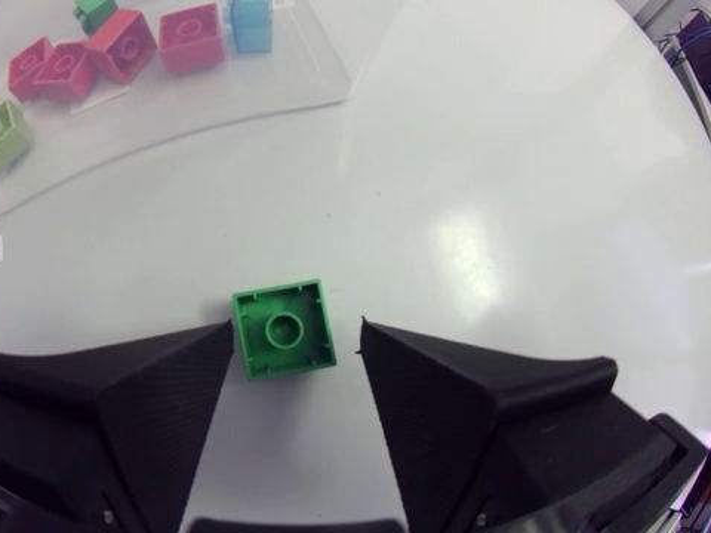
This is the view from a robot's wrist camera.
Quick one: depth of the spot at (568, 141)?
Estimated at 0.189 metres.
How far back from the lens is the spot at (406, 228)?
Maybe 0.152 metres.
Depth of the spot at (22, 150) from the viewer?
About 0.114 metres.
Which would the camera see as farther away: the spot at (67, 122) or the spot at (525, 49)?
My answer is the spot at (525, 49).
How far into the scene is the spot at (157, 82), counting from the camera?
About 0.138 metres.
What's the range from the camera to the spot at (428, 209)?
Roughly 0.156 metres.
